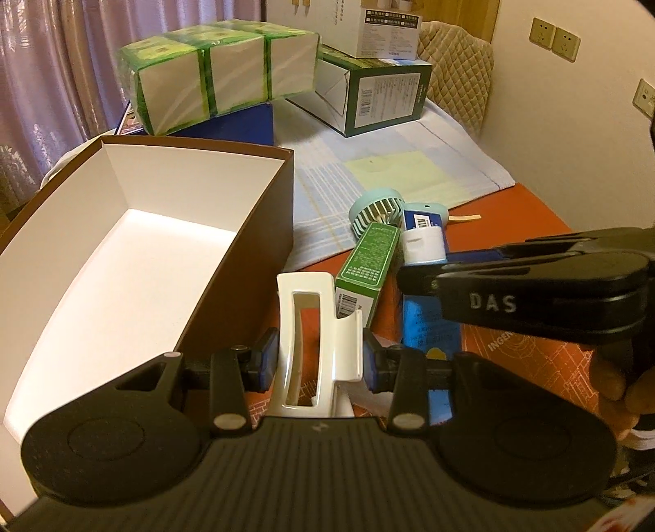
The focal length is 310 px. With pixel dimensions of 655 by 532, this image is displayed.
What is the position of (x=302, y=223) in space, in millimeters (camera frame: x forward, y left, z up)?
(350, 21, 43)

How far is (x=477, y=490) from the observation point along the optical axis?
37 millimetres

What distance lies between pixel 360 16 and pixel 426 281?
1.464 feet

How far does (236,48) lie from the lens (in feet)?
0.941

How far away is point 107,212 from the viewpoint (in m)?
0.314

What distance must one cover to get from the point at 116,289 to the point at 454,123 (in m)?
0.664

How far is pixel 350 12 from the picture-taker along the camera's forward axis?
0.375 m

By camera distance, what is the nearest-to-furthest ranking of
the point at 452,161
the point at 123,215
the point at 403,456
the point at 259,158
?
the point at 403,456
the point at 259,158
the point at 123,215
the point at 452,161

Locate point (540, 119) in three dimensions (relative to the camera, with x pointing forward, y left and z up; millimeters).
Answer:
(693, -685, 440)

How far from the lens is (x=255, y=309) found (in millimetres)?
244

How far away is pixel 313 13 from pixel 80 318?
990 mm

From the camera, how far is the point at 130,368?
22.8 cm

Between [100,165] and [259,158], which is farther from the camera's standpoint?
[100,165]

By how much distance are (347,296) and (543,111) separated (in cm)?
95.2

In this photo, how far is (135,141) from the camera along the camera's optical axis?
0.267 metres

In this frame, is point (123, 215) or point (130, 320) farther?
point (123, 215)

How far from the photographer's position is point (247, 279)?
20.8 cm

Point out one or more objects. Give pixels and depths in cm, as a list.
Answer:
- checked cloth (389, 172): 42.8 cm
- open brown box (261, 245): 22.2 cm
- green-and-white carton (368, 98): 44.6 cm
- blue box (242, 123): 37.3 cm
